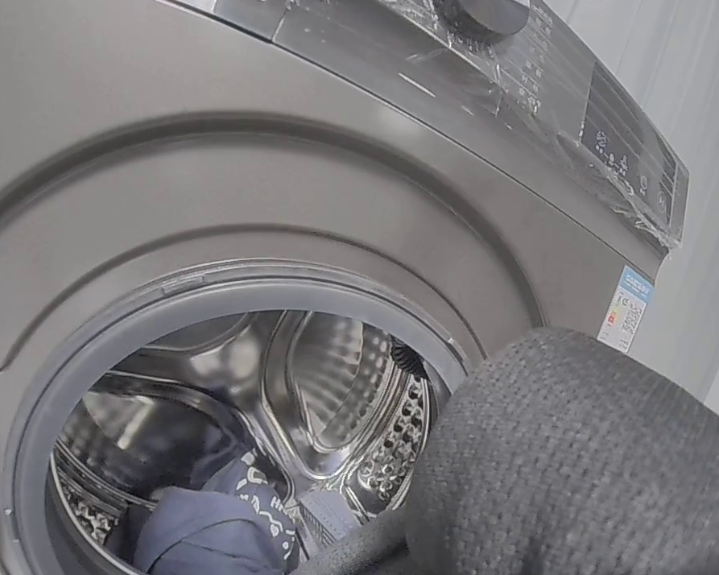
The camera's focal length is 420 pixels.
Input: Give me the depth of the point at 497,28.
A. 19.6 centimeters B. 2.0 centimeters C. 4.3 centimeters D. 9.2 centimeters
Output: A
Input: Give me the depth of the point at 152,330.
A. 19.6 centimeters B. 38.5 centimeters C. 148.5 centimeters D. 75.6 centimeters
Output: A
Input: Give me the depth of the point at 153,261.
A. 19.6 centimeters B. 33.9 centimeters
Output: A
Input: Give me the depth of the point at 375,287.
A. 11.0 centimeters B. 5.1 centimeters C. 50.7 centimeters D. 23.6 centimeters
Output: D
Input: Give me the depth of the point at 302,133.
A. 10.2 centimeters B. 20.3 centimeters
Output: B
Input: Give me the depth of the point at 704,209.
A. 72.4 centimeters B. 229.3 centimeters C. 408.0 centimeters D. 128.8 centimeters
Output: D
